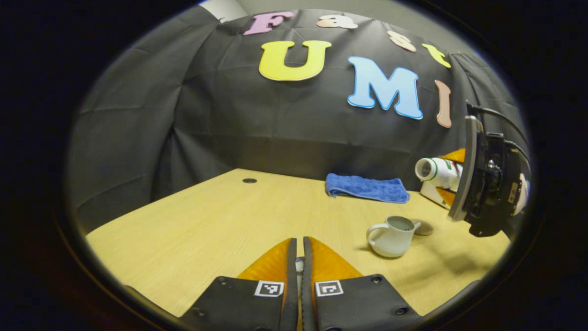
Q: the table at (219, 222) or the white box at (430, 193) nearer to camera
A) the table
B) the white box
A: A
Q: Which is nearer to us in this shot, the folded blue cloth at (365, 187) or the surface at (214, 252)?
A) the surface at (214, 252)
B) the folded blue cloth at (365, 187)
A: A
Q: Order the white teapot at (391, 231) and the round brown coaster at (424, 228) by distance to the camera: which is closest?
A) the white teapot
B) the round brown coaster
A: A
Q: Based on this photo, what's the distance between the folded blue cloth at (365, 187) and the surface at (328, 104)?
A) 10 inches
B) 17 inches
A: B
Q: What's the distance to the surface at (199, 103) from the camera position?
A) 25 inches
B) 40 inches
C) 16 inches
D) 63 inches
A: A
